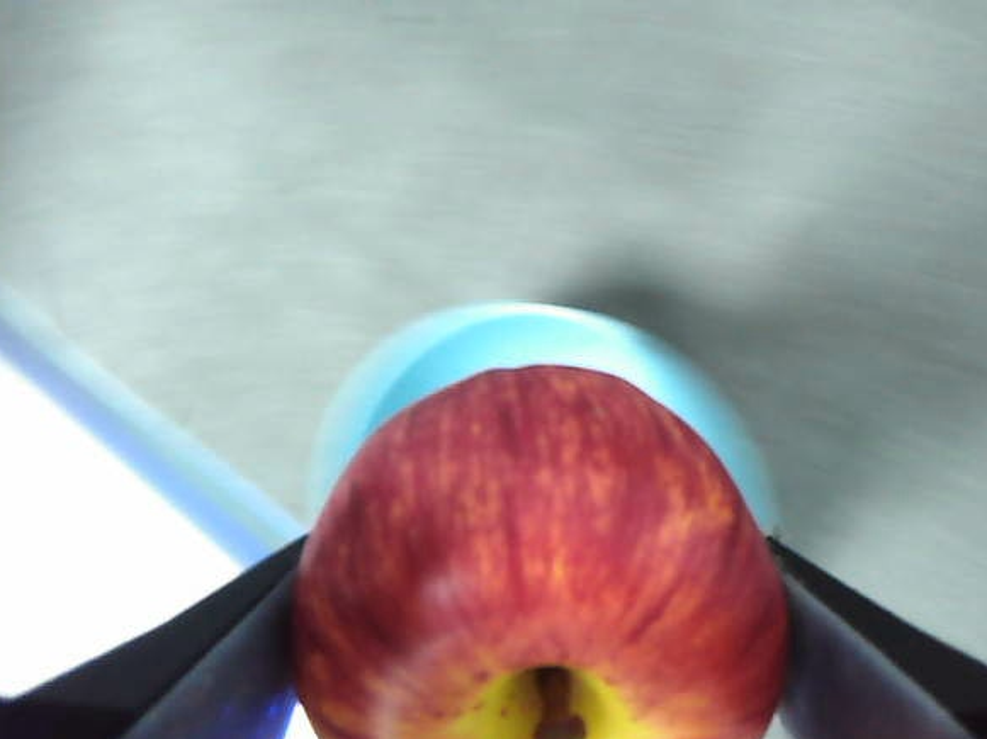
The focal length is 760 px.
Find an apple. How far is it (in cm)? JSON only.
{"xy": [537, 569], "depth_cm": 8.6}
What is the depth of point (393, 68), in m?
0.271
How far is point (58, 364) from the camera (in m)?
0.323
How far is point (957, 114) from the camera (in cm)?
22.1
